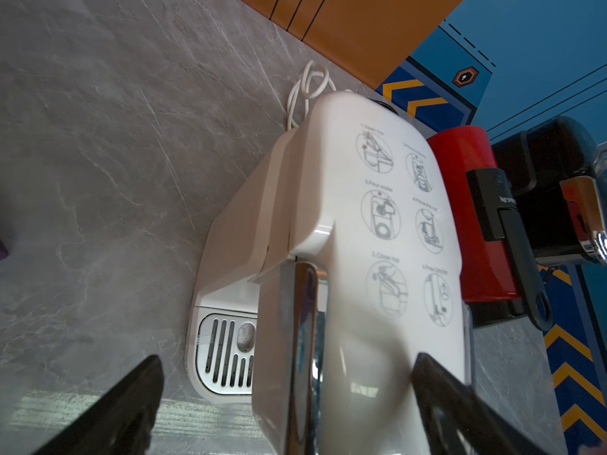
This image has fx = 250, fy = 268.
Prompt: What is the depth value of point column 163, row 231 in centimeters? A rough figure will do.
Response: 28

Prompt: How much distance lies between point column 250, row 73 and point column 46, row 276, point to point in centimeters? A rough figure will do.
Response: 37

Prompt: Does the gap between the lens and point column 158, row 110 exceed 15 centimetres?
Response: Yep.

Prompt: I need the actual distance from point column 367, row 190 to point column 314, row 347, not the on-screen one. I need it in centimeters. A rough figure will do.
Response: 7

